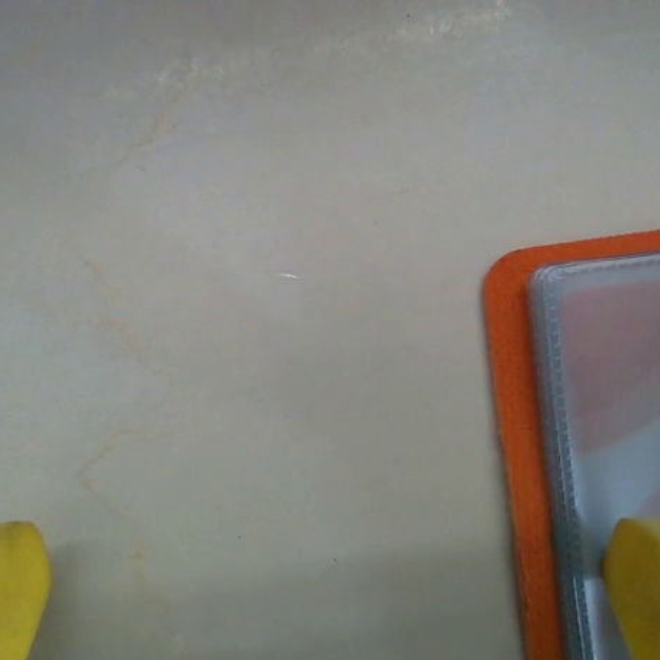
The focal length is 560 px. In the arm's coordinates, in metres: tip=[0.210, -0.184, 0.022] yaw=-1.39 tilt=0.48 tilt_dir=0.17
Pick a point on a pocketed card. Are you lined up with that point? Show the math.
Pocketed card: pixel (652, 342)
Where the gripper would land: (324, 532)
Gap right in the image ≈ 0.060 m
Gap up in the image ≈ 0.035 m
Image right, in the arm's axes = (cos(yaw), sin(yaw)) = (cos(-1.39), sin(-1.39)) = (0.180, -0.984)
Image up, in the arm's axes = (-sin(yaw), cos(yaw)) = (0.984, 0.180)
Move = gap right × image right + gap up × image up = 0.060 × (0.180, -0.984) + 0.035 × (0.984, 0.180) = (0.045, -0.053) m
New position = tip + move = (0.210, -0.184) + (0.045, -0.053) = (0.255, -0.237) m
Length of the move = √(0.045² + (-0.053)²) = 0.070 m
Lined up (within 0.02 m)? 0.070 ≥ 0.02, so no
